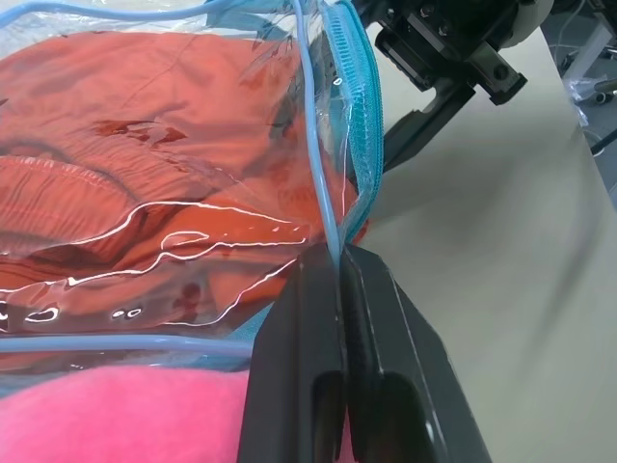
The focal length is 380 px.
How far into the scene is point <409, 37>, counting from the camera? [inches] 6.4 inches
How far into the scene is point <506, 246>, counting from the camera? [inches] 7.1 inches
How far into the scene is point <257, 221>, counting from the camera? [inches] 4.4 inches
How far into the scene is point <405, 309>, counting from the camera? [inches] 2.7 inches
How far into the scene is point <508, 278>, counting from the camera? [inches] 6.8 inches
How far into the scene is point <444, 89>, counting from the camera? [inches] 6.9 inches
